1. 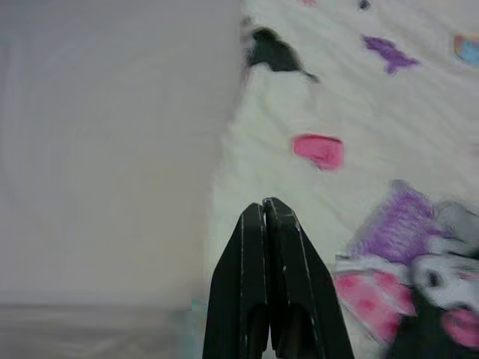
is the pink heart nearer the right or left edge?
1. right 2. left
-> 1
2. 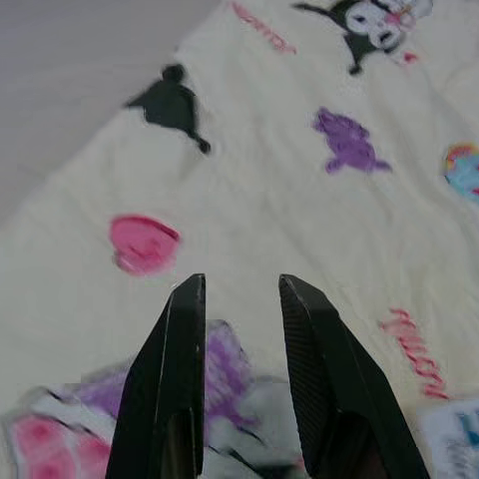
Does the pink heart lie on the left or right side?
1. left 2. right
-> 1
